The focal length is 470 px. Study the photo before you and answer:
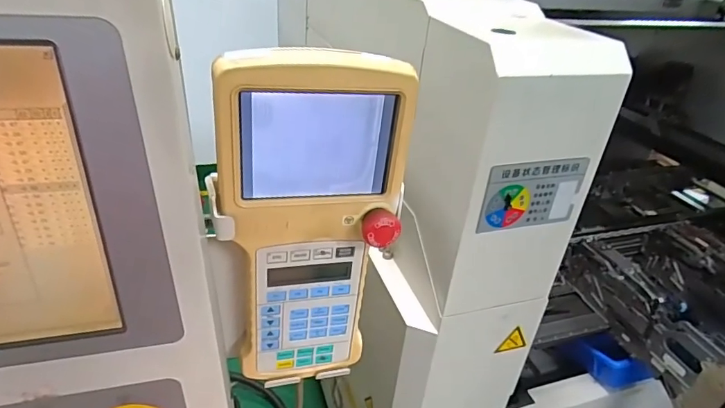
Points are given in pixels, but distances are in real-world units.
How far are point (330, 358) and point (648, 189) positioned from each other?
61.16 inches

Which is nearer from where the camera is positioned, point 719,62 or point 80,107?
point 80,107

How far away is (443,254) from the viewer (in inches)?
26.36

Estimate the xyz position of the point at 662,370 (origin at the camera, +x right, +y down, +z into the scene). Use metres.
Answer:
(0.603, 0.335, 0.938)

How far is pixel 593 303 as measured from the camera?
108.5 cm

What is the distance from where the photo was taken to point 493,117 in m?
0.536

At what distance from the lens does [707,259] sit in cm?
112.0

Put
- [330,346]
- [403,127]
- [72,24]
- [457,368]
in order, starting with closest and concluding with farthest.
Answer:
[72,24] → [403,127] → [330,346] → [457,368]

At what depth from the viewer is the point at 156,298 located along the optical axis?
306 mm

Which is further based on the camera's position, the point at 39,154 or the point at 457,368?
the point at 457,368

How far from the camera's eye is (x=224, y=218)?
323mm

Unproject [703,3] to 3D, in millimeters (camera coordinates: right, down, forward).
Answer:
(906, -530, 1237)

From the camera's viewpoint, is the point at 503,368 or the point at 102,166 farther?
the point at 503,368

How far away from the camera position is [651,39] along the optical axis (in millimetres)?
1522

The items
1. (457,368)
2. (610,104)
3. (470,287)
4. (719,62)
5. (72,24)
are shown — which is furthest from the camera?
(719,62)

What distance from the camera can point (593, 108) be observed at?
1.895 ft

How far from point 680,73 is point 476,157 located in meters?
1.407

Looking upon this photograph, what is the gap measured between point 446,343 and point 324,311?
377mm

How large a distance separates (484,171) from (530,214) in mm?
117

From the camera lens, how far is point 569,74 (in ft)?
1.759

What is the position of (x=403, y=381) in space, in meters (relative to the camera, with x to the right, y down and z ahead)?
(0.068, 0.297, 0.782)

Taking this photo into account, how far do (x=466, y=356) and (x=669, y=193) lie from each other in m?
1.252

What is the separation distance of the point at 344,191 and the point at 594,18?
1.296 metres
